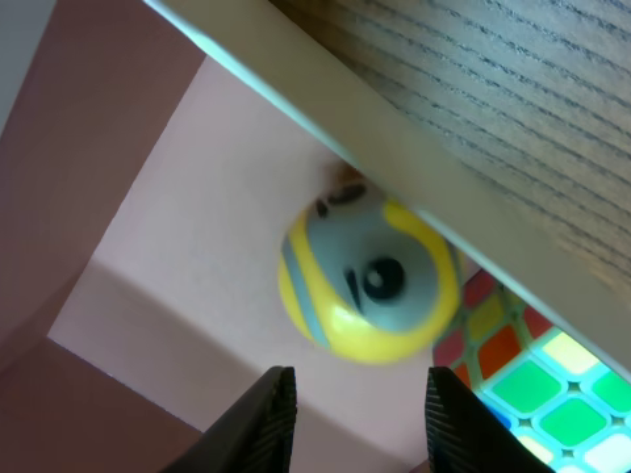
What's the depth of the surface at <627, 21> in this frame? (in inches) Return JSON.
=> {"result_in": 4.9}
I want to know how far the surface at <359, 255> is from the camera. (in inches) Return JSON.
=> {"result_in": 4.6}
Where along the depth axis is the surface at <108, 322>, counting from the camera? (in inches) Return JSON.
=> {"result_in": 8.2}
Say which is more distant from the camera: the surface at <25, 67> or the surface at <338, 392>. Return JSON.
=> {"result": "surface at <338, 392>"}
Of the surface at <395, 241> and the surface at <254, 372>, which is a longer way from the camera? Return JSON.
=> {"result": "surface at <254, 372>"}
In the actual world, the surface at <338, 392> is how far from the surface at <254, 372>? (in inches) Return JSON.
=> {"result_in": 1.6}
